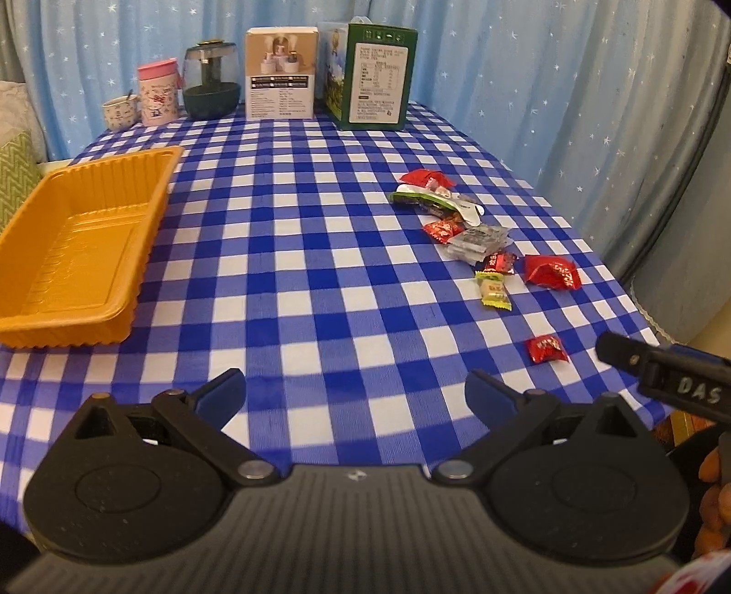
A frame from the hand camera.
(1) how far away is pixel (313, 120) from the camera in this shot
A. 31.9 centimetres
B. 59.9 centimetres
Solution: B.
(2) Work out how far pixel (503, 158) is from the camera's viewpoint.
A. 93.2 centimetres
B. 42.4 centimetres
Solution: A.
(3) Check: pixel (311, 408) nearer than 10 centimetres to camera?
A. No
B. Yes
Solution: A.
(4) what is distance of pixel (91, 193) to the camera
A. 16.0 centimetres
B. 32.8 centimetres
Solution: B.
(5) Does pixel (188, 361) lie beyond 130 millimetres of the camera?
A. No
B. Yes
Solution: B.
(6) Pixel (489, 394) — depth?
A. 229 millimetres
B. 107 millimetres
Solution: B.
